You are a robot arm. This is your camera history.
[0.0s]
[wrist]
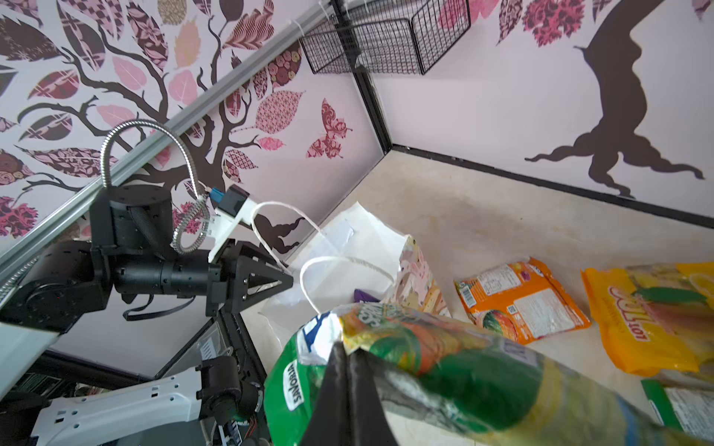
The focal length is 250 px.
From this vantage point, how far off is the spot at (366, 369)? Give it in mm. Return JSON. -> {"answer_mm": 77}
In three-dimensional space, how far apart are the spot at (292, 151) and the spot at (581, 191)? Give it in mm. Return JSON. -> {"answer_mm": 712}
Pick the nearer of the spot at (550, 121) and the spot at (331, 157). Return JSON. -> {"answer": "spot at (550, 121)"}
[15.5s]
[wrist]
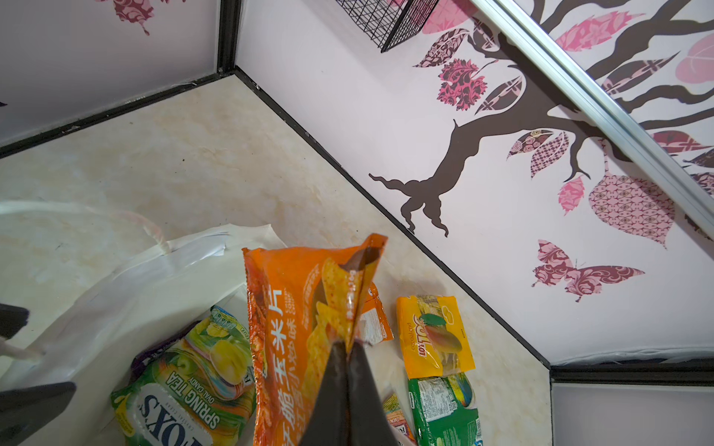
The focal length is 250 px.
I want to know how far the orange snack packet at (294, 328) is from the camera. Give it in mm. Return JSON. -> {"answer_mm": 115}
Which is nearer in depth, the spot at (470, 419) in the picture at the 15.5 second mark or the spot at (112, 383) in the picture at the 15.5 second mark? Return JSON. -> {"answer": "spot at (112, 383) in the picture at the 15.5 second mark"}
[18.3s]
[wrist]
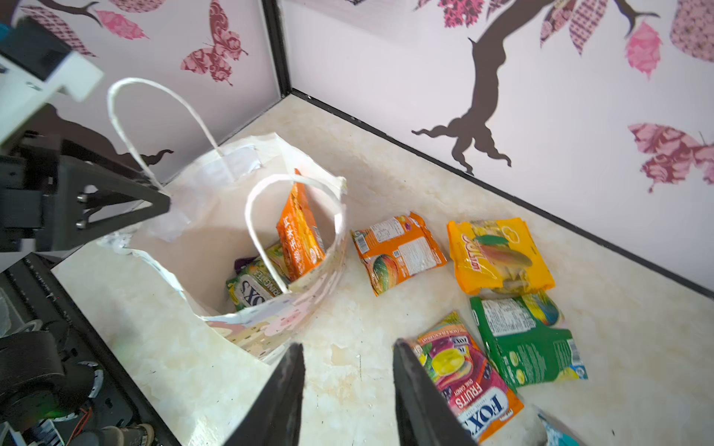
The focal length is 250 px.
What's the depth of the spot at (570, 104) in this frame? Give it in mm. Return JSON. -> {"answer_mm": 469}
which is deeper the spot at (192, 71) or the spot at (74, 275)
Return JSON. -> {"answer": "spot at (192, 71)"}
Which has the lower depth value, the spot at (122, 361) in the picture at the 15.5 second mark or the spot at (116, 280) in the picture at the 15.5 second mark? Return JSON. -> {"answer": "spot at (116, 280) in the picture at the 15.5 second mark"}
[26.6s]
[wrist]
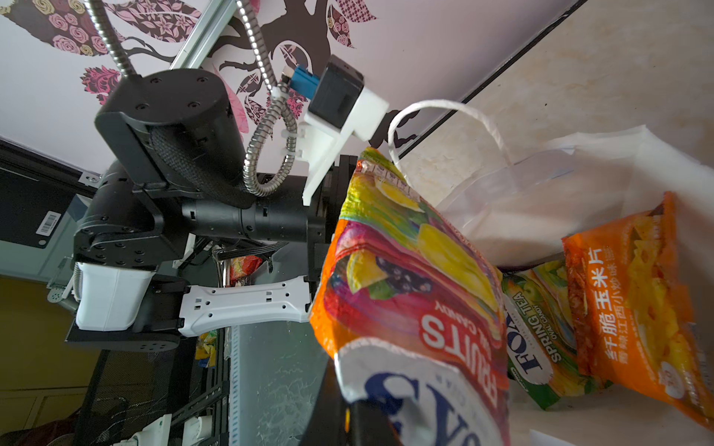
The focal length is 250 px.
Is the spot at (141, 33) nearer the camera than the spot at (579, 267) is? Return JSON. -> {"answer": false}
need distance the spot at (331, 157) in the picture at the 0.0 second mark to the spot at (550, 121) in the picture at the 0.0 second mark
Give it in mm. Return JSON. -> {"answer_mm": 574}
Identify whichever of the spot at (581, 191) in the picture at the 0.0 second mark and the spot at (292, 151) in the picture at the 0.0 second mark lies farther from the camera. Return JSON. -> {"answer": "spot at (292, 151) in the picture at the 0.0 second mark"}
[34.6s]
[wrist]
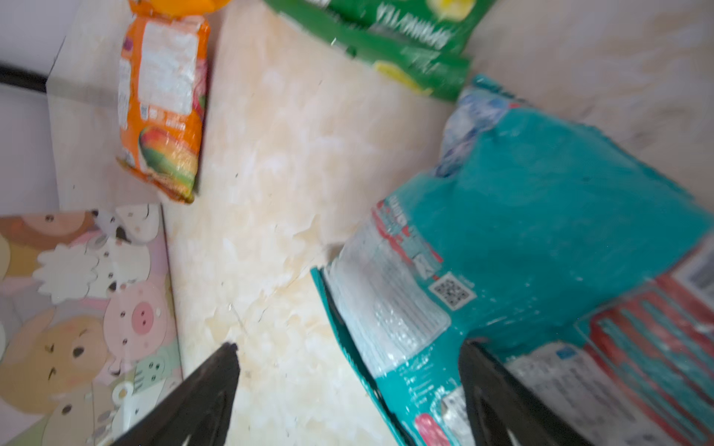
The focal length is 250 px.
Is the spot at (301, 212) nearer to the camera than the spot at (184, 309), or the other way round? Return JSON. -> {"answer": "spot at (301, 212)"}
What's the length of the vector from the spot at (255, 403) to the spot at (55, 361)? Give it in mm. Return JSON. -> {"answer_mm": 150}
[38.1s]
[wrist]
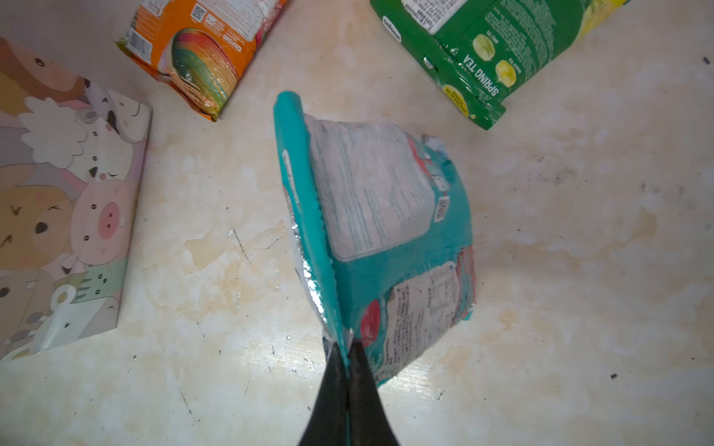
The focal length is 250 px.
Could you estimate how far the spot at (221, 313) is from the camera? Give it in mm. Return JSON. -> {"answer_mm": 224}
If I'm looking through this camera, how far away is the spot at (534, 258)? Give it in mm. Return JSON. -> {"answer_mm": 184}
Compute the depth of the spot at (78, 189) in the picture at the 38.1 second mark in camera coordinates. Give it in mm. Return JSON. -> {"answer_mm": 184}
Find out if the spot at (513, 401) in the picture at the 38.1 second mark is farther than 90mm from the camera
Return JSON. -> {"answer": true}
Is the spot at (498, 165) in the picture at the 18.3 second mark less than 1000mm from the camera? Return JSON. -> {"answer": true}
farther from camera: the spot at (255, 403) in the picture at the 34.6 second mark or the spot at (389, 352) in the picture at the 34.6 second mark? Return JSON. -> {"answer": "spot at (255, 403) in the picture at the 34.6 second mark"}
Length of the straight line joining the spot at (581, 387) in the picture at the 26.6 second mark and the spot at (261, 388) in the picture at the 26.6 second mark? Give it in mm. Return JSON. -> {"answer_mm": 629}
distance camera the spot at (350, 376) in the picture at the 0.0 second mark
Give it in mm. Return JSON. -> {"answer_mm": 74}
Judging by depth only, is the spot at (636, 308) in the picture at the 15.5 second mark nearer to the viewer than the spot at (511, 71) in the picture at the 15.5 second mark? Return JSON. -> {"answer": false}
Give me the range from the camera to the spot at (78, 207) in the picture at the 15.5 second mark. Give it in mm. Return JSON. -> {"answer_mm": 370}
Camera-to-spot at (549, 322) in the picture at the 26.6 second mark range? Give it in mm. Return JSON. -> {"answer_mm": 283}
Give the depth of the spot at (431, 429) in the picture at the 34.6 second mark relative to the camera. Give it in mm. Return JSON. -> {"answer_mm": 96}
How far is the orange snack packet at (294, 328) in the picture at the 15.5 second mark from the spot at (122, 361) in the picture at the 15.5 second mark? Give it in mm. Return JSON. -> {"answer_mm": 244}
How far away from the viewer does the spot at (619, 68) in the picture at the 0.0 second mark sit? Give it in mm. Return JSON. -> {"answer_mm": 397}
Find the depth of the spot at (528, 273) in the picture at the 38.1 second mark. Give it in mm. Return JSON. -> {"answer_mm": 184}
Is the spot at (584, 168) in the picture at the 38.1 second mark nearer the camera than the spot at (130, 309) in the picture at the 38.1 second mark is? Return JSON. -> {"answer": true}
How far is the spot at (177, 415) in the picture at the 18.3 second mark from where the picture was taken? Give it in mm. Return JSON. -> {"answer_mm": 376}
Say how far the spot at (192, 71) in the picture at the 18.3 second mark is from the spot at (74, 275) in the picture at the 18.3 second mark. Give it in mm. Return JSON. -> {"answer_mm": 480}
